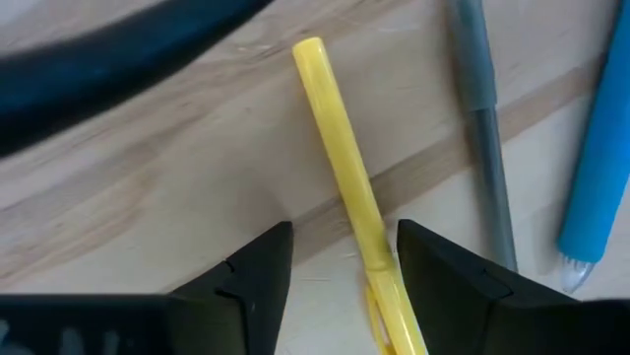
<question>Were the grey pen near x=482, y=118 and the yellow pen near x=340, y=158 swapped, would the camera then see the grey pen near x=482, y=118 to the right or left of the yellow pen near x=340, y=158?</question>
<answer>left</answer>
<question>If you nudge a selection box from the grey pen near x=482, y=118 to the yellow pen near x=340, y=158 on this image using arrow keys, do you press right or left?</question>
<answer>left</answer>
